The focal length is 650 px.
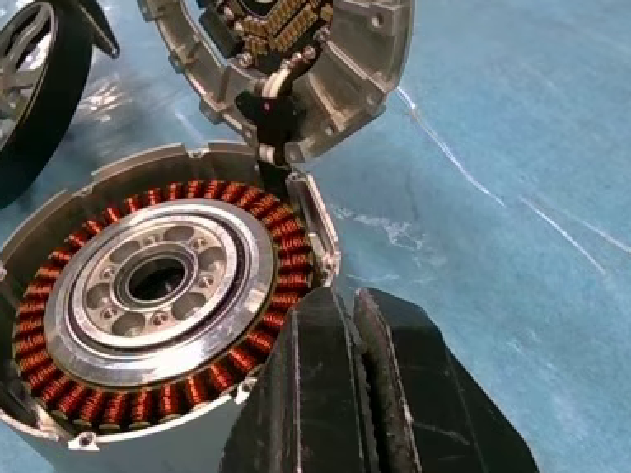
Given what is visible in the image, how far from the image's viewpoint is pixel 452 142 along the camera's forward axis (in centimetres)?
21.4

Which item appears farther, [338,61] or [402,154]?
[402,154]

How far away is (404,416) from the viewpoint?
0.216 feet

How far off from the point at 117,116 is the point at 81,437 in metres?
0.168

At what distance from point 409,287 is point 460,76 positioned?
98mm

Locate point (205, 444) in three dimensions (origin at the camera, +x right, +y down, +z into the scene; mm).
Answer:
(-22, 41, 127)

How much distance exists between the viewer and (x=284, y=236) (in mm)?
159

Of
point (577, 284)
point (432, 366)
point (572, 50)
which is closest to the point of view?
point (432, 366)

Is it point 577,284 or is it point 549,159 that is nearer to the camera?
point 577,284

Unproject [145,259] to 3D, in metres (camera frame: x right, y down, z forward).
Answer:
(-0.043, 0.006, 0.162)

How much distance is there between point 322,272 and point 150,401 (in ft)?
0.154

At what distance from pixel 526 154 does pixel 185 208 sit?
0.347ft

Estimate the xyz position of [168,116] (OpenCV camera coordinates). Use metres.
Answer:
(-0.058, -0.047, 0.254)

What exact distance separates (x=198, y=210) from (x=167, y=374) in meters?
0.051

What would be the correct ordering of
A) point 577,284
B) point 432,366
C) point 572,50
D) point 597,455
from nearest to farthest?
point 432,366 → point 597,455 → point 577,284 → point 572,50

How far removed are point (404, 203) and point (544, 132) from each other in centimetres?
5.2

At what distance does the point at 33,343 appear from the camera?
0.152 meters

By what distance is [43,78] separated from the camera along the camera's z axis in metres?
0.215

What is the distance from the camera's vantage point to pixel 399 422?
0.066 meters

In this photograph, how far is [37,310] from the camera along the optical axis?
0.522 ft

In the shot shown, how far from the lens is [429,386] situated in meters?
0.070

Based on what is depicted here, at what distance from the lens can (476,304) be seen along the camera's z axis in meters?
0.168
